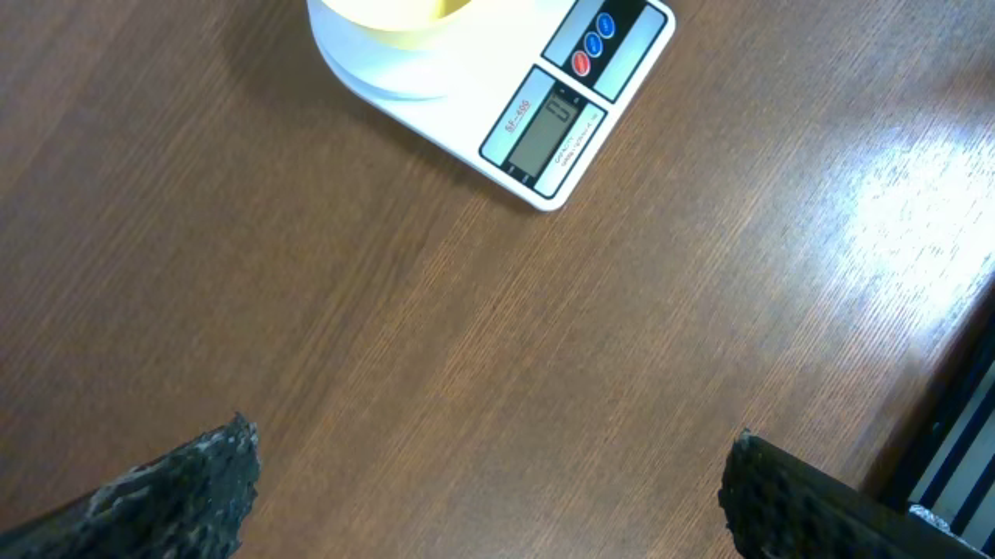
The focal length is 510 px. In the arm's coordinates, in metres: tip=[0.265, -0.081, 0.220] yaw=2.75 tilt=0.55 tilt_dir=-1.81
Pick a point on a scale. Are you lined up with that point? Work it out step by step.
Scale: pixel (516, 100)
Going straight down, the gripper lands at: (529, 362)
Offset right in the picture ≈ -0.007 m
Offset up in the picture ≈ 0.164 m
Picture right, in the arm's axes = (cos(yaw), sin(yaw)) = (cos(2.75), sin(2.75)) = (-0.924, 0.382)
Picture up, in the arm's axes = (-sin(yaw), cos(yaw)) = (-0.382, -0.924)
Move = offset right · picture right + offset up · picture up = -0.007 · (-0.924, 0.382) + 0.164 · (-0.382, -0.924) = (-0.056, -0.154) m
Goal = tip + move = (0.265, -0.081) + (-0.056, -0.154) = (0.209, -0.235) m
Distance to move = √((-0.056)² + (-0.154)²) = 0.164 m
Lined up (within 0.02 m)? 0.164 ≥ 0.02, so no
